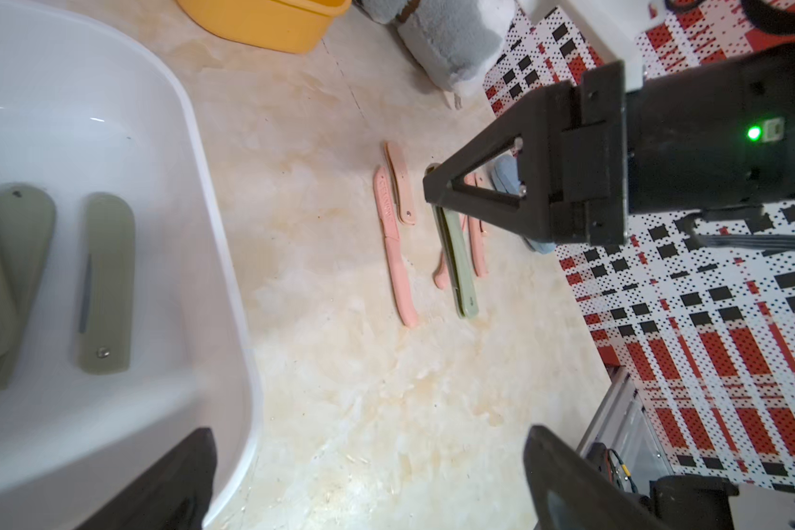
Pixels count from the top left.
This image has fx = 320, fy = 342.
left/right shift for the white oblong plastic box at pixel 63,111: 192 millimeters to the left
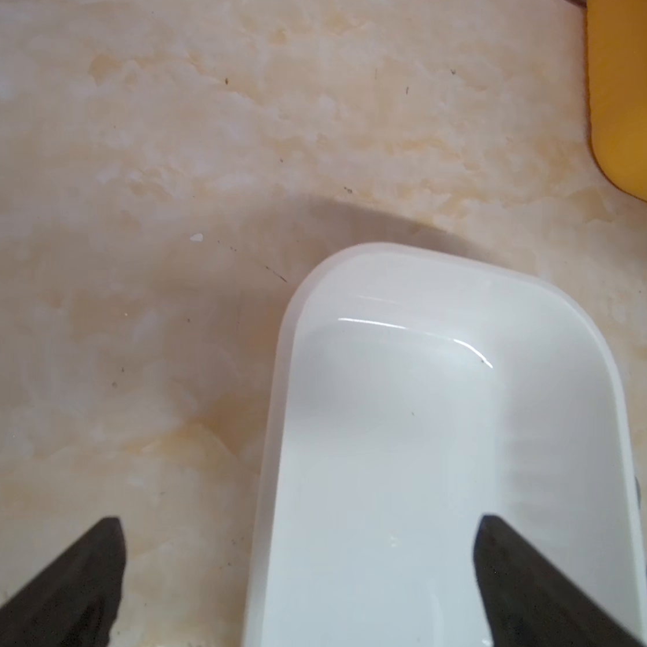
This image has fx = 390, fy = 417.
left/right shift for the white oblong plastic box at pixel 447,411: 89 millimeters to the right
